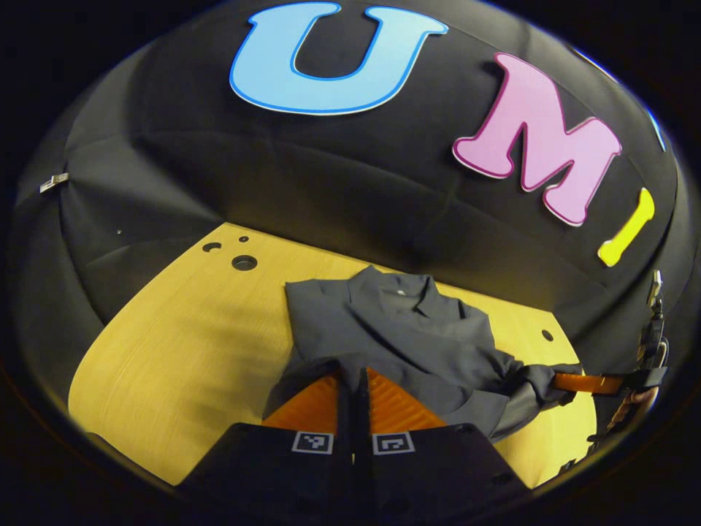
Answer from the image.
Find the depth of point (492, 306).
0.532 meters
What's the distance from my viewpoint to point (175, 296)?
0.354 meters
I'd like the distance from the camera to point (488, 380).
0.306 meters
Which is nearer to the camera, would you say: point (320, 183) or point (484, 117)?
Point (484, 117)
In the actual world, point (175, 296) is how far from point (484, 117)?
0.644 meters
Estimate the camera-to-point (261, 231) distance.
0.519 meters
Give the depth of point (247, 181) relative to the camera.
0.392 meters
